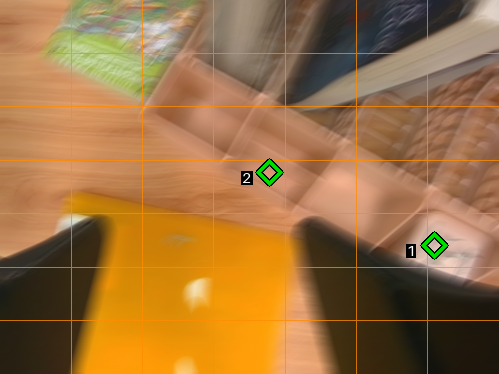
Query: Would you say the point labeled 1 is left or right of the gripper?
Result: Going by the photo, right.
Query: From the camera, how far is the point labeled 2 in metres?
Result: Roughly 0.355 m.
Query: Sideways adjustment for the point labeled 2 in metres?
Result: Estimate: 0.073 m right.
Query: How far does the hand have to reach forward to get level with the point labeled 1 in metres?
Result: It's 0.064 m.
